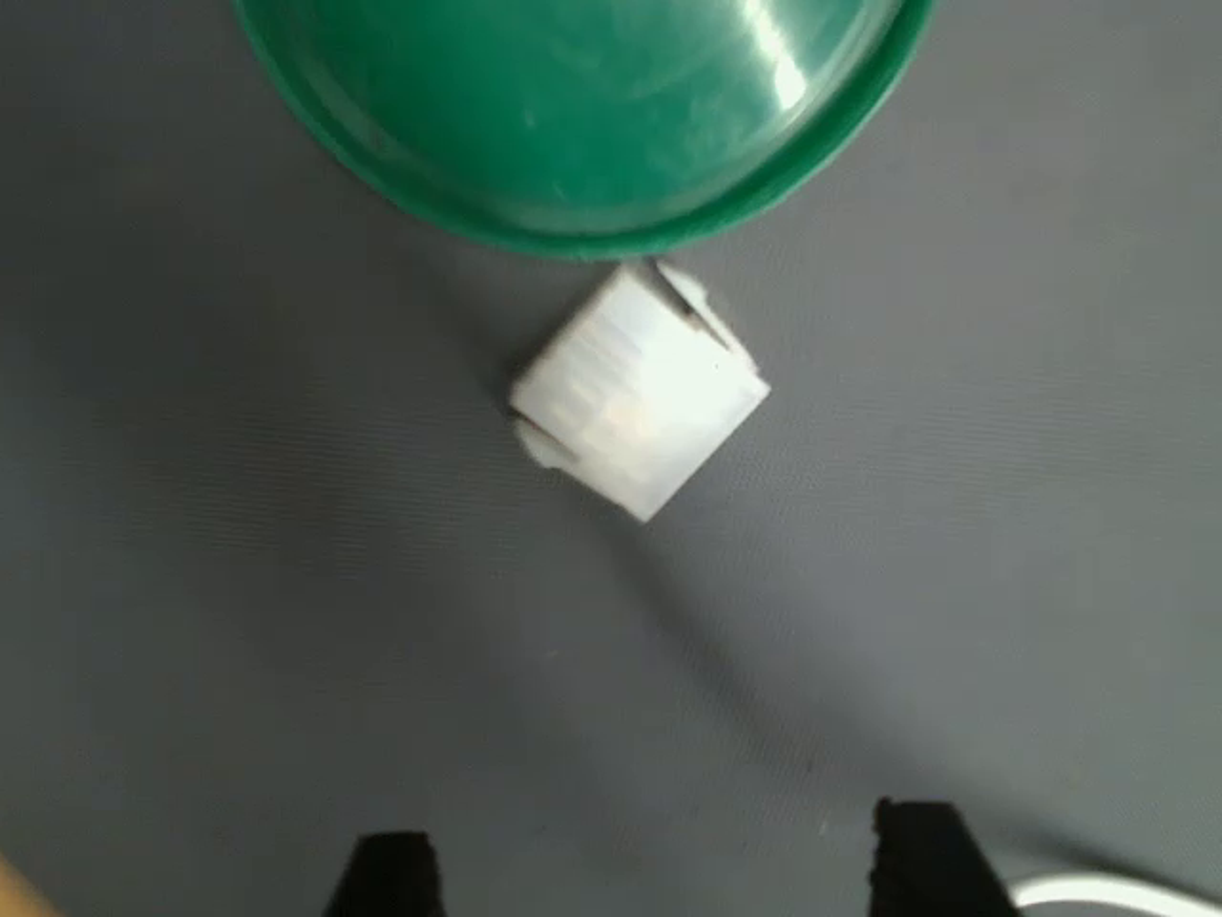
camera-to-terminal distance: 15 centimetres
the terminal real width: 3 centimetres
the terminal at (640, 392) distance from the lid at (571, 115): 4 centimetres
the lid depth estimate: 14 centimetres
